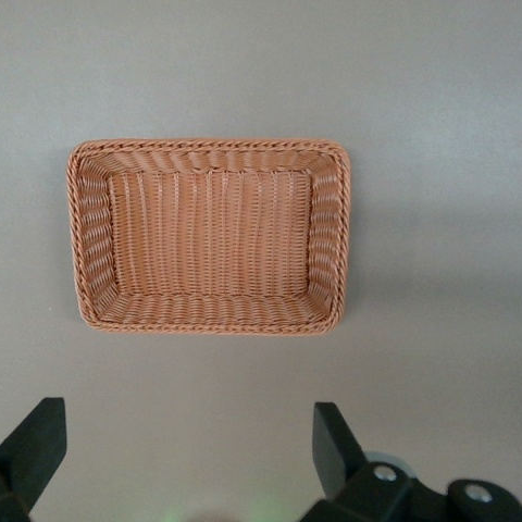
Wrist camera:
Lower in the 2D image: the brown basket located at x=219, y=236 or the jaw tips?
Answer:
the jaw tips
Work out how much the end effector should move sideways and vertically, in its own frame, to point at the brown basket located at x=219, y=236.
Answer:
right: 0.013 metres and up: 0.065 metres
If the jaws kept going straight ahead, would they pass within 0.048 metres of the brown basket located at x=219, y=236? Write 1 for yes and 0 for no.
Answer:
0
